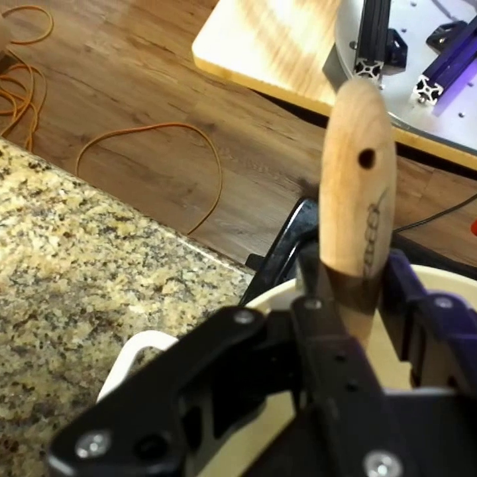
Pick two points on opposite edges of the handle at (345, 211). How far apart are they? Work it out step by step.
Physical size: about 2.2 cm
Opposite edges: (319, 209), (392, 215)
Size in pixels = sqrt((392 - 319)^2 + (215 - 209)^2) = 73 px
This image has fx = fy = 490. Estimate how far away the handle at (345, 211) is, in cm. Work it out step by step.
Distance from the camera = focal length * physical size / size in pixels = 490 * 2.2 / 73 = 14.8 cm
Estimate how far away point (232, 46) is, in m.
0.495
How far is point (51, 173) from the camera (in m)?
0.465
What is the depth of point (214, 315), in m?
0.122
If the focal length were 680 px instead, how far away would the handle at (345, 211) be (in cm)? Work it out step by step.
Distance from the camera = focal length * physical size / size in pixels = 680 * 2.2 / 73 = 20.5 cm
